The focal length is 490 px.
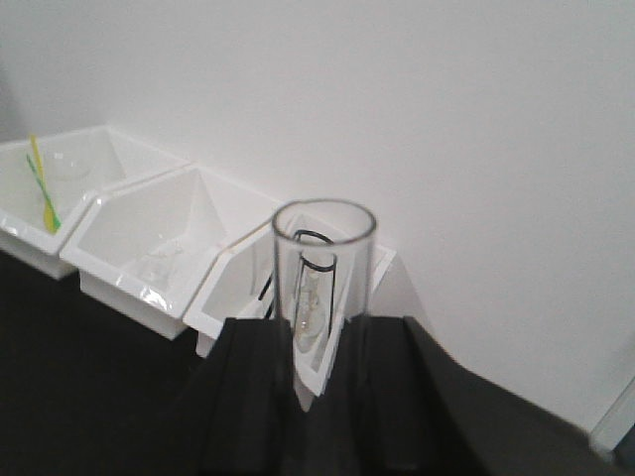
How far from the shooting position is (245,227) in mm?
699

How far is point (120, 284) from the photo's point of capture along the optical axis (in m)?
0.512

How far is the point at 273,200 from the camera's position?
0.679 m

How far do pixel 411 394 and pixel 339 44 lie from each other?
21.87 inches

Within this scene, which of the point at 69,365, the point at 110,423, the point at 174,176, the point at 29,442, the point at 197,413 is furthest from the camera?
the point at 174,176

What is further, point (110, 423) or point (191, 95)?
point (191, 95)

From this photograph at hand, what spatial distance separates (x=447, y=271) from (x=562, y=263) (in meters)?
0.130

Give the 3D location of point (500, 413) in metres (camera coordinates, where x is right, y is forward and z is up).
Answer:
(0.028, 0.076, -0.029)

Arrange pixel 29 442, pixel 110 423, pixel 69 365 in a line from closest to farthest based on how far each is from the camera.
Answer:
pixel 29 442
pixel 110 423
pixel 69 365

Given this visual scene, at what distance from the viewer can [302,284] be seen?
0.120 meters

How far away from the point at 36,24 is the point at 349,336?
0.818m

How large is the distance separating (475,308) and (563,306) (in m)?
0.100

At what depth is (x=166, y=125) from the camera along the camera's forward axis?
2.331 feet

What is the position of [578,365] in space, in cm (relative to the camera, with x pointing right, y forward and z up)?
(32.0, 61.1, -17.5)

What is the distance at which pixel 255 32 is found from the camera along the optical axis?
61.9 cm

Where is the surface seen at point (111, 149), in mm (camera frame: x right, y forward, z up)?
(-305, 735, 109)

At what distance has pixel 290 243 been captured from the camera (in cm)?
11.2

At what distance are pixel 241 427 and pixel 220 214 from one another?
646 millimetres

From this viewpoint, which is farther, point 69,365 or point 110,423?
point 69,365

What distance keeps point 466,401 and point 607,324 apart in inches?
23.72

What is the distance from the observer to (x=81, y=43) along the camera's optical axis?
71.5 centimetres

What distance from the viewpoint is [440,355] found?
9.7cm

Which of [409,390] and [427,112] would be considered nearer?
[409,390]
